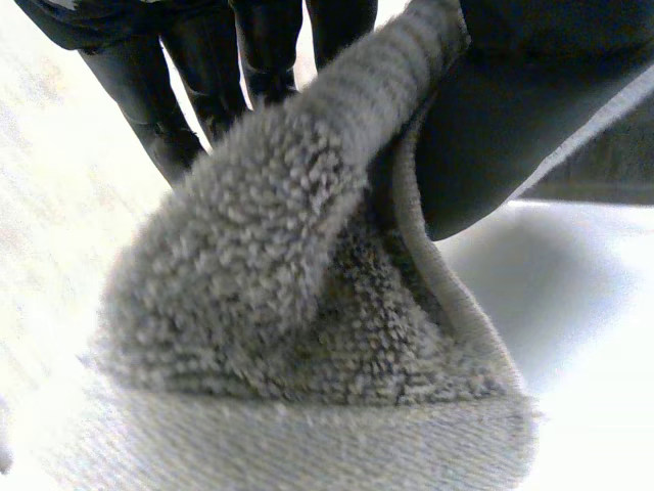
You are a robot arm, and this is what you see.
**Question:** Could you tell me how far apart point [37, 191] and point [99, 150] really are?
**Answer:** 9.5 cm

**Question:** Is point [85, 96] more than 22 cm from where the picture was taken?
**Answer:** yep

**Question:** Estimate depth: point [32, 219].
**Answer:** 52.4 cm

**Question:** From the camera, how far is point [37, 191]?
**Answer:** 52.3 cm

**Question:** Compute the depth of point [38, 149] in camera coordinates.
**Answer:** 51.8 cm

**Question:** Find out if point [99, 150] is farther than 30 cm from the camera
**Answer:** yep

